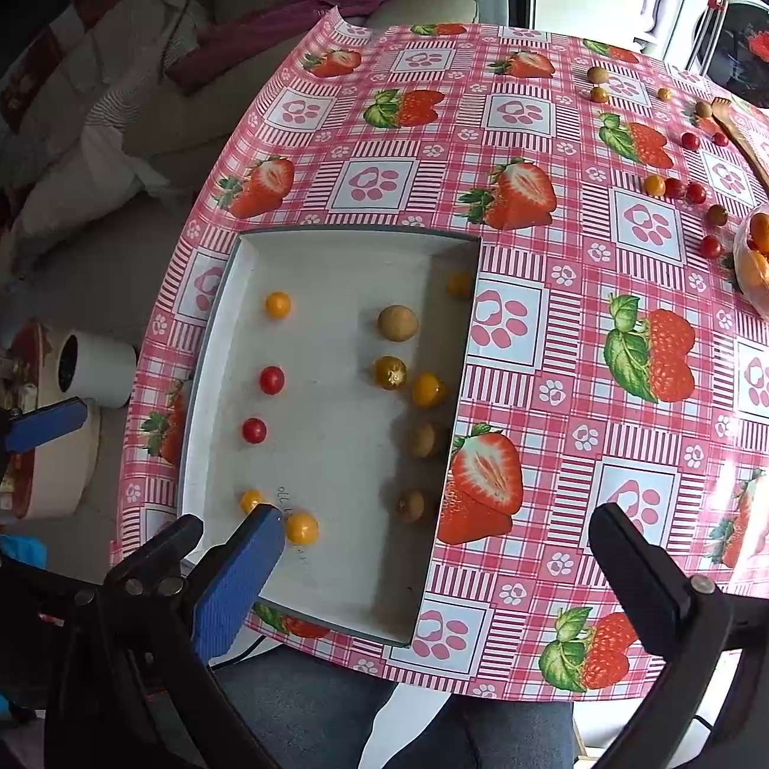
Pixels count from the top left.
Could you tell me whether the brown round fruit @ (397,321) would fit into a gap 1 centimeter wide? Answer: no
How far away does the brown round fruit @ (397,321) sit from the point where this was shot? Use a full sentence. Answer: The distance from the camera to the brown round fruit @ (397,321) comes out to 24 centimeters.
